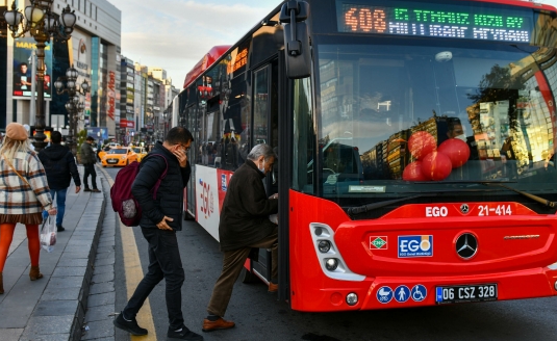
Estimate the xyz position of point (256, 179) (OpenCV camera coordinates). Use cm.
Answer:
(-18, 7, 491)

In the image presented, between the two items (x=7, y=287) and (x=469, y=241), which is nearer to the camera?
(x=469, y=241)

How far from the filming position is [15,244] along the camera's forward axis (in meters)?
8.32

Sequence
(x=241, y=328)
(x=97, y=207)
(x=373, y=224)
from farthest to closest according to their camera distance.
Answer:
(x=97, y=207)
(x=241, y=328)
(x=373, y=224)

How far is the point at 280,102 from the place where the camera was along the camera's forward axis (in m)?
4.82

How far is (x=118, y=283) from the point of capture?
6850mm

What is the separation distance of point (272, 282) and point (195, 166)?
5371 millimetres

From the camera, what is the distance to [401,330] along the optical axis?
17.1ft

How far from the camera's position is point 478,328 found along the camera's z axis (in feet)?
17.4

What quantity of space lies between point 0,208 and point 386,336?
12.6 feet

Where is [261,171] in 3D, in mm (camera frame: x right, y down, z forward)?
(-139, 4, 5007)

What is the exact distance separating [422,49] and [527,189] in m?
1.35

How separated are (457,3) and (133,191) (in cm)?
296

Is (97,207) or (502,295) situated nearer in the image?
(502,295)

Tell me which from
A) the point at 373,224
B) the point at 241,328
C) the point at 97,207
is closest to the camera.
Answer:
the point at 373,224

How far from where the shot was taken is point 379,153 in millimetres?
4490

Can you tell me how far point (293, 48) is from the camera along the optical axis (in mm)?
4243

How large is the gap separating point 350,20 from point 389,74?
51 cm

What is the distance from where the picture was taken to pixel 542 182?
187 inches

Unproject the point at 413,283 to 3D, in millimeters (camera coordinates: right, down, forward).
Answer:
(992, 828, 4446)

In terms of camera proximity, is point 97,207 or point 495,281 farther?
point 97,207

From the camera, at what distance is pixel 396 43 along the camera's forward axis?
4.64m

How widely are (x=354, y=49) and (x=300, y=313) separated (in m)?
2.64
